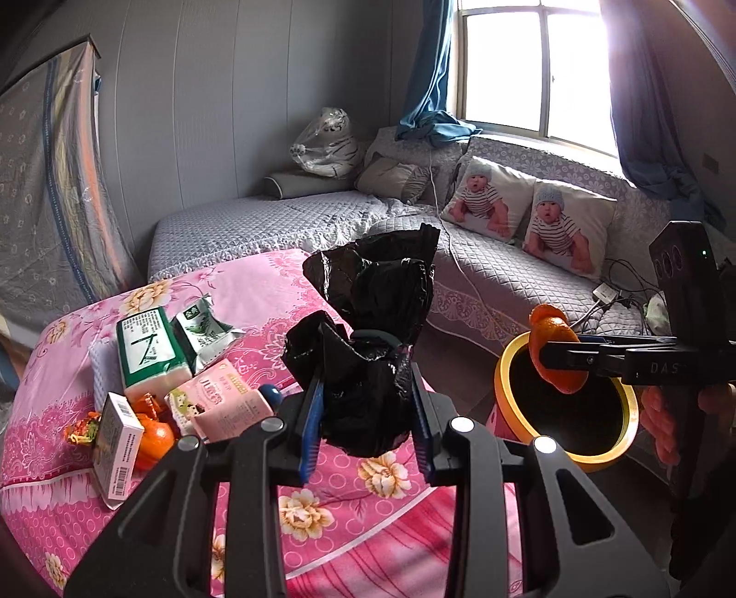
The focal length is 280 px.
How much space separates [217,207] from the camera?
1.51 metres

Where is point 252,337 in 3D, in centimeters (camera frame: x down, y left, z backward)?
(5.3, 16.1, -36.8)

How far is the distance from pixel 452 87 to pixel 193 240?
6.612ft

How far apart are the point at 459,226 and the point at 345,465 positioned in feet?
4.06

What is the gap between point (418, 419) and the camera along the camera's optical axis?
0.09m

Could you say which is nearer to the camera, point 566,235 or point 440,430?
point 440,430

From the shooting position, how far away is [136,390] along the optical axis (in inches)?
8.64

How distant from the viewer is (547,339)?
0.17m

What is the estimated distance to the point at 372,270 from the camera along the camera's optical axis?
0.13 meters

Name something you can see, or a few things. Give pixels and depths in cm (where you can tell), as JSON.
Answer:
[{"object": "green pouch", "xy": [203, 327], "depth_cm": 35.2}, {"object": "crumpled black plastic bag", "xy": [373, 341], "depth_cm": 12.0}, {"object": "yellow trash bin", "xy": [506, 368], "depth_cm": 36.8}, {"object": "wrapper", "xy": [83, 428]}, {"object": "grey sofa", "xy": [506, 272], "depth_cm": 84.4}, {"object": "pink tube", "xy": [221, 410], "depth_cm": 24.2}]

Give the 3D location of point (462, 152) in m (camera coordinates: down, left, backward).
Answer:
(-0.876, -0.567, -1.455)

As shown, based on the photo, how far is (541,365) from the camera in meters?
0.17

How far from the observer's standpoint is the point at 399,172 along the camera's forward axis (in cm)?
159.1

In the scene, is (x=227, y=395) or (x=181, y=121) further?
(x=181, y=121)

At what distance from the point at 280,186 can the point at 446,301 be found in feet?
4.11

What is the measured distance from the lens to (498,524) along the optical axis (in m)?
0.04

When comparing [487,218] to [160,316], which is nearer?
[160,316]

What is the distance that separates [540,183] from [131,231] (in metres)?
2.31
